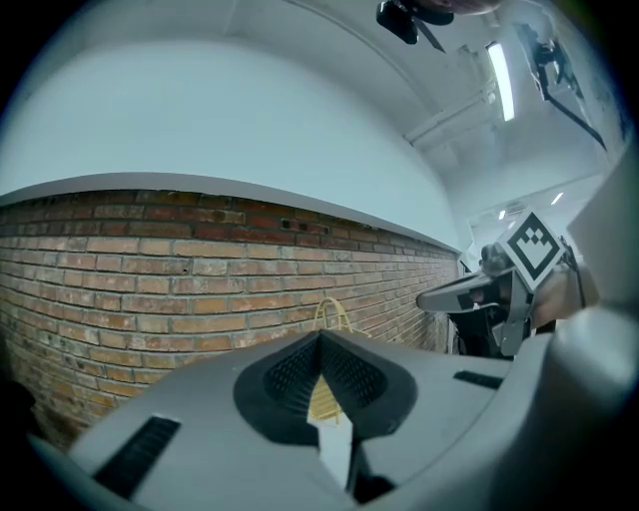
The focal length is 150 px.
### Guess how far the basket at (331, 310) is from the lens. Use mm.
~624 mm

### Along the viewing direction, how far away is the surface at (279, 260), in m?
~0.544 m

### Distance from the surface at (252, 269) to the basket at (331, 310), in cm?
~36.6 cm

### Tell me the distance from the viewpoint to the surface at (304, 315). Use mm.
~553 mm

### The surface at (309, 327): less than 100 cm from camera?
yes

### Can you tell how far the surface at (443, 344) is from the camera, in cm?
~140.7 cm

